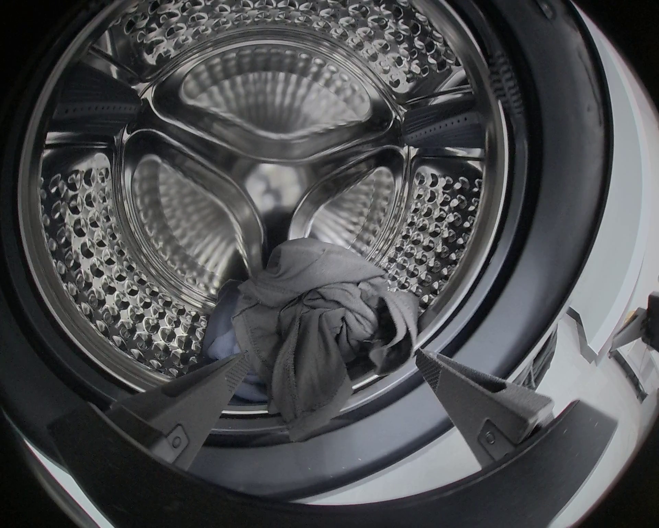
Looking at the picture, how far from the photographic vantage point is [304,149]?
8.58 inches

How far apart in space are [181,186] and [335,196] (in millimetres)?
234

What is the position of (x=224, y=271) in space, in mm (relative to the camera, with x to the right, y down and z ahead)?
(-177, 13, 277)

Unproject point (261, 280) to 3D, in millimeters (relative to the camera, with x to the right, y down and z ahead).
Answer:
(-67, 16, 171)

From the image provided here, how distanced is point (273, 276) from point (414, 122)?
0.944 ft

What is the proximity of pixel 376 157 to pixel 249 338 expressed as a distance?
31.4 cm

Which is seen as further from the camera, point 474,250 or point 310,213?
point 310,213

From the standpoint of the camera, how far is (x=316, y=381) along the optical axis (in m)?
0.121

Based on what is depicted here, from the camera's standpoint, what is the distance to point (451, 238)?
0.785ft

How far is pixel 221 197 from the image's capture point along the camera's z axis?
0.217 metres

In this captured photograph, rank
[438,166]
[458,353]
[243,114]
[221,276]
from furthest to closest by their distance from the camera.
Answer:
1. [221,276]
2. [438,166]
3. [243,114]
4. [458,353]

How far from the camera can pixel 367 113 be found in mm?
233

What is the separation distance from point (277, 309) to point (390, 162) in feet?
0.988

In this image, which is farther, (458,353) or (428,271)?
(428,271)

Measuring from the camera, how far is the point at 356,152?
249 mm

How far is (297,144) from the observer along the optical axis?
212 mm

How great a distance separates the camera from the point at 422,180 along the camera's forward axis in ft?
0.908
